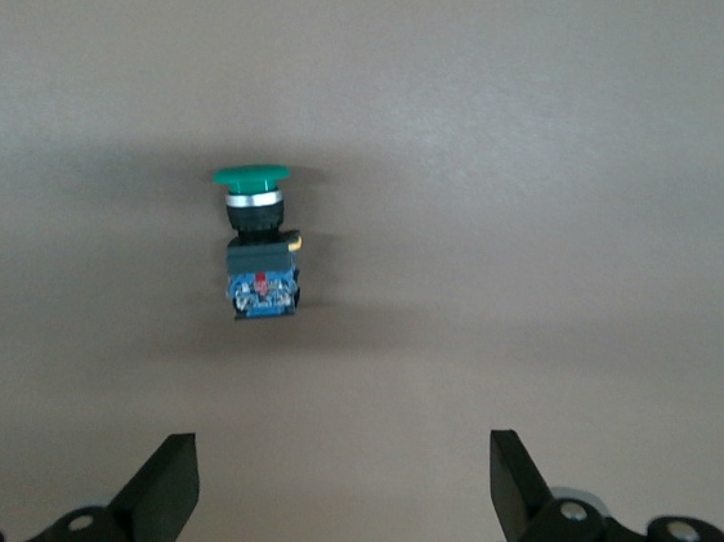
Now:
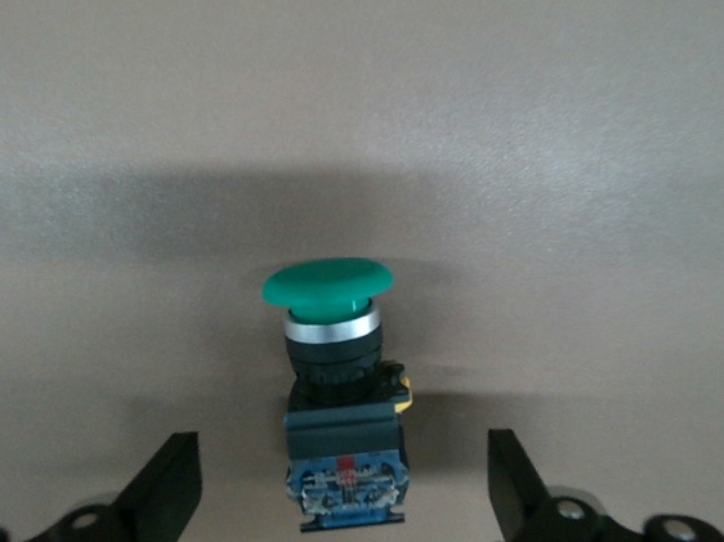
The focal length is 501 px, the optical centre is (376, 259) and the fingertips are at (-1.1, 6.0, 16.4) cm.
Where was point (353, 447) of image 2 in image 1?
[265, 268]
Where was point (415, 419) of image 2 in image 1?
[305, 268]
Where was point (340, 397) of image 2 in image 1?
[257, 238]
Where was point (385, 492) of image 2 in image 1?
[283, 296]
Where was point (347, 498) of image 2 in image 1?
[261, 299]
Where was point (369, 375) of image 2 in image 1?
[274, 228]
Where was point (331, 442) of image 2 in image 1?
[252, 264]
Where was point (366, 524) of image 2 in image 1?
[272, 315]
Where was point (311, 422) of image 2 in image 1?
[240, 253]
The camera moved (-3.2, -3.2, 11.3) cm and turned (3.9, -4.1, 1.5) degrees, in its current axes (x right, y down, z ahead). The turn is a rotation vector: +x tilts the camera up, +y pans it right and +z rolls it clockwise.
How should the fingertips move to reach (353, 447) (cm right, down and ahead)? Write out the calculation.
In image 1: (265, 268)
Lens distortion: small
With the camera's turn undone = (265, 268) rotated by (-3.9, 4.1, -1.5) degrees = (302, 304)
Parallax in y = 304 - 447 = -143 px
Pixels from centre = 304 - 259 = 45 px
Depth = (focal length × move down - pixels from centre × move ahead) / parallax = (501 × (-3.2) - 45 × 11.3) / (-143) = (-1603.2 - 508.5) / (-143) = -2111.7 / (-143) = 14.8 cm
Right of the camera = (x - centre x) × depth / focal length = (353 - 376) × 14.8 / 501 = -0.7 cm
Down from the camera = (y - centre y) × depth / focal length = (447 - 259) × 14.8 / 501 = 5.6 cm
From the fingertips = (right, down, depth) - fingertips = (-0.7, 5.6, 14.8) - (-1.1, 6.0, 16.4) = (0.4, -0.4, -1.6) cm
Is that point where the fingertips would close? yes
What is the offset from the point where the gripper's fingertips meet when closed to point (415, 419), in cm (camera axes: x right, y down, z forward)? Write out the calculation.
In image 1: (305, 268)
Lens distortion: small
With the camera's turn undone = (305, 268) rotated by (-3.9, 4.1, -1.5) degrees = (342, 303)
Parallax in y = 303 - 419 = -116 px
Pixels from centre = 303 - 259 = 44 px
Depth = (focal length × move down - pixels from centre × move ahead) / parallax = (501 × (-3.2) - 44 × 11.3) / (-116) = (-1603.2 - 497.2) / (-116) = -2100.4 / (-116) = 18.1 cm
Right of the camera = (x - centre x) × depth / focal length = (415 - 376) × 18.1 / 501 = 1.4 cm
Down from the camera = (y - centre y) × depth / focal length = (419 - 259) × 18.1 / 501 = 5.8 cm
From the fingertips = (right, down, depth) - fingertips = (1.4, 5.8, 18.1) - (-1.1, 6.0, 16.4) = (2.5, -0.2, 1.7) cm
Is that point where the fingertips would close? no
